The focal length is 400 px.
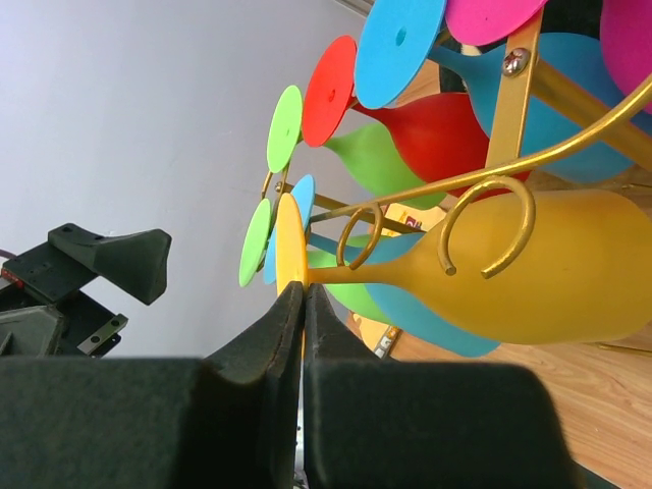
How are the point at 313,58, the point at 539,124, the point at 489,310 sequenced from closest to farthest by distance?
1. the point at 489,310
2. the point at 539,124
3. the point at 313,58

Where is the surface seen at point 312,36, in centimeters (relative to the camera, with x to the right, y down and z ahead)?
(-2.2, -42.5, 81.3)

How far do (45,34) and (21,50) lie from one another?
44 mm

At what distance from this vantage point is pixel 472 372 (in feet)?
0.108

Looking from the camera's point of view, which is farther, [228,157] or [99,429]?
[228,157]

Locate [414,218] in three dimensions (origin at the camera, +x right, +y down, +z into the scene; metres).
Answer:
(0.160, -0.041, 0.695)

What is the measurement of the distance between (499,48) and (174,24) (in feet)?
2.216

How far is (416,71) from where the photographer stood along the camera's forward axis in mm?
176

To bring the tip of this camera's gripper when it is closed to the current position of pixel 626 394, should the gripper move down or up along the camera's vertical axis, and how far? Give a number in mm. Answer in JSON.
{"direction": "down", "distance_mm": 121}

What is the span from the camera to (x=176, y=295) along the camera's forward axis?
0.735 m

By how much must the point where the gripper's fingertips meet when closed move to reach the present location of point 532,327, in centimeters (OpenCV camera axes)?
(10.2, 2.0, 3.1)

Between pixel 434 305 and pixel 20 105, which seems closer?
pixel 434 305

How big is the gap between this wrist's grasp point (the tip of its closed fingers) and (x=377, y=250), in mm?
133

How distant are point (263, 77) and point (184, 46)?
15.1cm

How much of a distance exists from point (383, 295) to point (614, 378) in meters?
0.272

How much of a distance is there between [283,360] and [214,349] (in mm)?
748

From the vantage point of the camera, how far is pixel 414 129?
0.936 feet

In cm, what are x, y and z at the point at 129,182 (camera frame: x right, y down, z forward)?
(-33.9, -10.4, 69.1)

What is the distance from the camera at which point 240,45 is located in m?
0.755

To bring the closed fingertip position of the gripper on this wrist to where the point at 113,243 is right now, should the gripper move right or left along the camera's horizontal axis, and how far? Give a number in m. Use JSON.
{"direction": "left", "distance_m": 0.151}

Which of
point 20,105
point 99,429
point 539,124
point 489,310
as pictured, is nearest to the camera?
point 99,429

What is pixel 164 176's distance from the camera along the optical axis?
0.713 meters

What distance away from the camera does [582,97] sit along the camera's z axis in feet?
0.450

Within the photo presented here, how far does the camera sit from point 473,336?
11.08 inches

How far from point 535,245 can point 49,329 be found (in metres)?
0.241

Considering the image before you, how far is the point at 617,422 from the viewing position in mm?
362

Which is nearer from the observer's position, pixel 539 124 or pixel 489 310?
pixel 489 310
